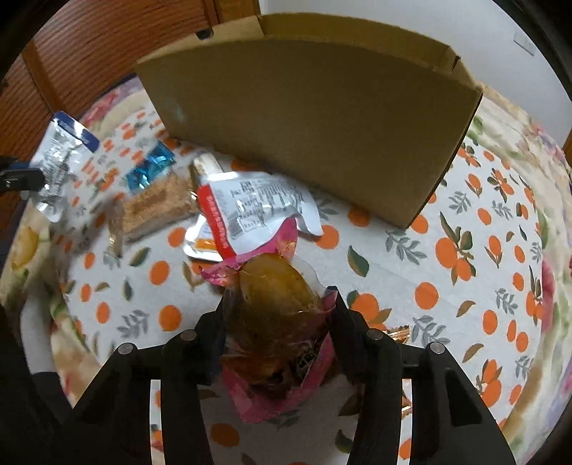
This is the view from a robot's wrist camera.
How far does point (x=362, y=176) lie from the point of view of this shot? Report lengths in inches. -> 5.5 in.
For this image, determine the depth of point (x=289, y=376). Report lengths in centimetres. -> 8.1 cm.
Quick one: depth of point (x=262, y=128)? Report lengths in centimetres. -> 15.3 cm.
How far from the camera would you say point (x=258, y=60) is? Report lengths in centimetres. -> 9.7 cm.
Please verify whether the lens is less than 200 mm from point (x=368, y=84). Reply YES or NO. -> YES.
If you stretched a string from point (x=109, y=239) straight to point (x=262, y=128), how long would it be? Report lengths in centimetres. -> 19.3 cm.
